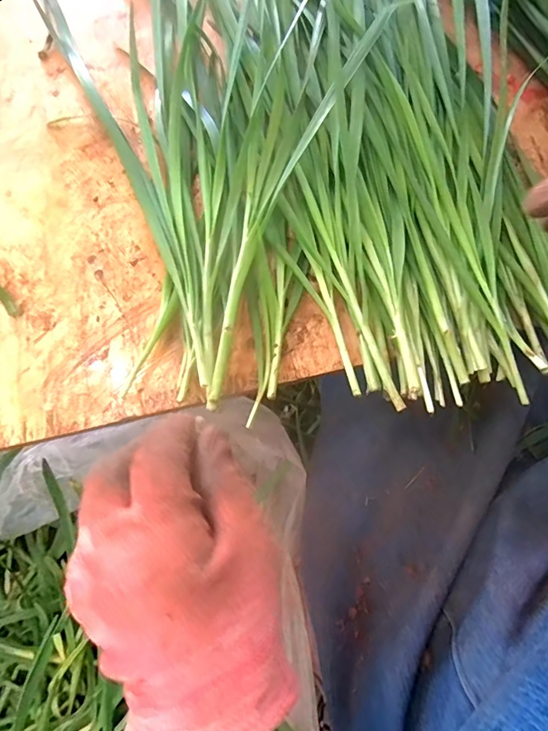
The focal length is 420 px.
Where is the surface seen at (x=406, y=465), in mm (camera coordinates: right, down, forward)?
(110, 79, 344)

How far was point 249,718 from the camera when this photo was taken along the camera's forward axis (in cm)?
16.4

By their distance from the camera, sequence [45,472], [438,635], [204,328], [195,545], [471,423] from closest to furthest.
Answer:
[195,545] → [204,328] → [438,635] → [471,423] → [45,472]

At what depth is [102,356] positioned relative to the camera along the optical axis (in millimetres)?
277

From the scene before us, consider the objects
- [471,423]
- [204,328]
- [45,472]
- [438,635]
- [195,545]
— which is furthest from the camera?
[45,472]

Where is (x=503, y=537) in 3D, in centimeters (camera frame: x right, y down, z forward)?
(15.5, 11.4, 28.1)

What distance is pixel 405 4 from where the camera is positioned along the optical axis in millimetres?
308

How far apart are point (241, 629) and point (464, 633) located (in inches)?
6.97

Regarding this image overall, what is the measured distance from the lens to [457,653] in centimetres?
26.1

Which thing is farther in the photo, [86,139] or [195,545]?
[86,139]

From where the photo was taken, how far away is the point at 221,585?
0.162 meters

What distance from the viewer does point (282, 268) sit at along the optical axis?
27.6 centimetres

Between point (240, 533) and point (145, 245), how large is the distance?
0.205m

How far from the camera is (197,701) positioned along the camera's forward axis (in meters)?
0.160

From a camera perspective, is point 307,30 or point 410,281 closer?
point 410,281

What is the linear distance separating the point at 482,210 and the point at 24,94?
1.144 feet

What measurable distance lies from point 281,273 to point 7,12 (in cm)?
32.6

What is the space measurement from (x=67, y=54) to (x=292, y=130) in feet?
0.644

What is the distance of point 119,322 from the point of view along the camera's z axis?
0.282 meters

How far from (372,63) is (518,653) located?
38.6cm

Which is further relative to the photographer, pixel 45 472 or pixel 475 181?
pixel 45 472

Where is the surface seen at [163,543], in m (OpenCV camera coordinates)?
(-0.037, 0.061, 0.155)

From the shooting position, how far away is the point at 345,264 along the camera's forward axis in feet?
0.867
